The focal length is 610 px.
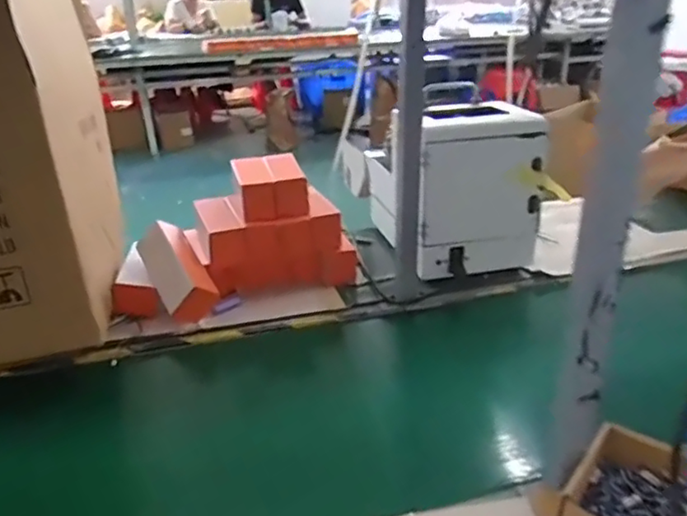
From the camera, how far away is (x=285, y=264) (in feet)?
3.448

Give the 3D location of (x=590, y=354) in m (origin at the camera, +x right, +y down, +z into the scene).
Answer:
(0.226, 0.088, 0.560)

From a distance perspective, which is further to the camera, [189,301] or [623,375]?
[623,375]

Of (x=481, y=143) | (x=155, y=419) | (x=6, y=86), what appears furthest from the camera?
(x=481, y=143)

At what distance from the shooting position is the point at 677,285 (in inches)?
43.18

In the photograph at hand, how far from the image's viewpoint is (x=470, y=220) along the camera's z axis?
40.88 inches

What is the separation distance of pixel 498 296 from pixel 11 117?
0.773 metres

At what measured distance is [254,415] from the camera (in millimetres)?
923

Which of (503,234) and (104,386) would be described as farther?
(503,234)

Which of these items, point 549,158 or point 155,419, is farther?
point 549,158

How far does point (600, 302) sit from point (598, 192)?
0.097m

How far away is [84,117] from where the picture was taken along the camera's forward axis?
101.2 cm

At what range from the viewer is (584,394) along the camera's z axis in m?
0.581

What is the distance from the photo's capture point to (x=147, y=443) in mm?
876

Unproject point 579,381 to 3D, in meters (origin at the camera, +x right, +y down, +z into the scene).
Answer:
(0.223, 0.116, 0.577)

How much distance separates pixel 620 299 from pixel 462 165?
1.317 feet

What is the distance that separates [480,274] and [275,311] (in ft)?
1.184

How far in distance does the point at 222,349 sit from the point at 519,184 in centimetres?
55.7

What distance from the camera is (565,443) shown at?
23.60 inches

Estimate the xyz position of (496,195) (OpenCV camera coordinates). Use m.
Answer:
(0.257, -0.105, 1.031)

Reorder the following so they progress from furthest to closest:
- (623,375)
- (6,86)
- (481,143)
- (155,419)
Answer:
(623,375)
(481,143)
(155,419)
(6,86)

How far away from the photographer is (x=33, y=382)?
0.928m

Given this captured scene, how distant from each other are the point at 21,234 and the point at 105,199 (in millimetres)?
280
